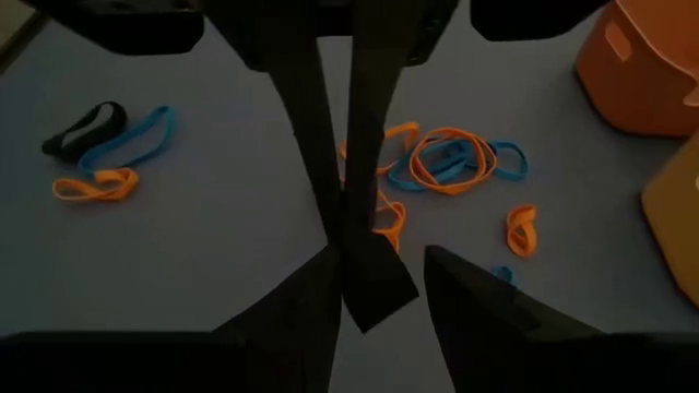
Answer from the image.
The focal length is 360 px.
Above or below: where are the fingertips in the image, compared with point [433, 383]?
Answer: In the image, the fingertips are above point [433, 383].
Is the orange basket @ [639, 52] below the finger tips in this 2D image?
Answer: No.
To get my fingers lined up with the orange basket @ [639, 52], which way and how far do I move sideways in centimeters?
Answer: Something like 23.4 centimetres right.
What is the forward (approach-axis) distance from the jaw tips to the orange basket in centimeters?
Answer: Around 23.0 centimetres forward.
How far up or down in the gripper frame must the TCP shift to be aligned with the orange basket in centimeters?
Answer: Roughly 6.6 centimetres up.
